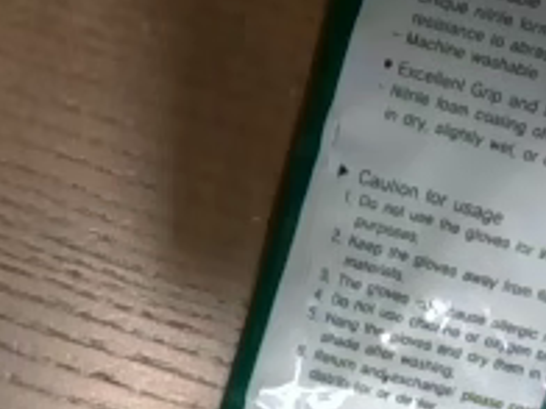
Find the distance between the spot at pixel (525, 326) and the camera.
A. 9 cm
B. 5 cm
C. 16 cm
Answer: C.
How far into the scene is the spot at pixel (34, 374), counting from the camera?
A. 17 cm
B. 43 cm
C. 27 cm
Answer: A.
Range to the spot at pixel (527, 134)?
A. 9 cm
B. 16 cm
Answer: B.
Would you say the spot at pixel (207, 377) sits under 30 cm away from the camera?
A. No
B. Yes
Answer: B.
What's the z-distance of the spot at pixel (229, 340) from the camera?
A. 17 cm
B. 10 cm
Answer: A.
Measure the spot at pixel (527, 134) to the spot at pixel (525, 326), straight line.
A. 3 cm
B. 2 cm
C. 5 cm
Answer: A.
